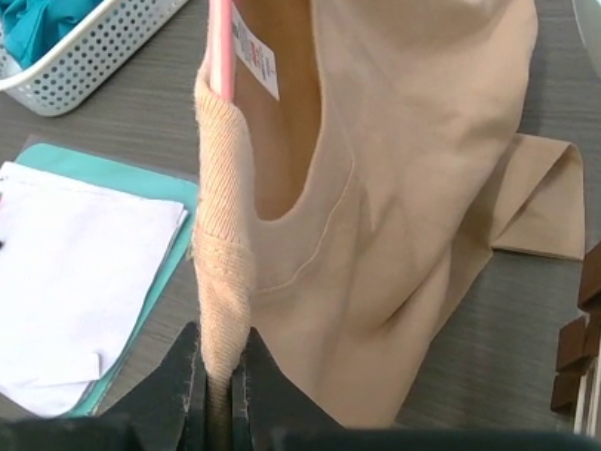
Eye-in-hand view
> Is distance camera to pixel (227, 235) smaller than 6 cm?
nope
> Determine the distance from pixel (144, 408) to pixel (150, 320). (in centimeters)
From pixel (144, 408) to pixel (150, 320) it is 42.7 cm.
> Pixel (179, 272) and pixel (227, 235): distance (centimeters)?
The actual distance between pixel (179, 272) and pixel (227, 235) is close to 41.3 cm.
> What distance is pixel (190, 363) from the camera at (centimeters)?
From where the picture was taken, pixel (190, 363) is about 10.7 cm away.
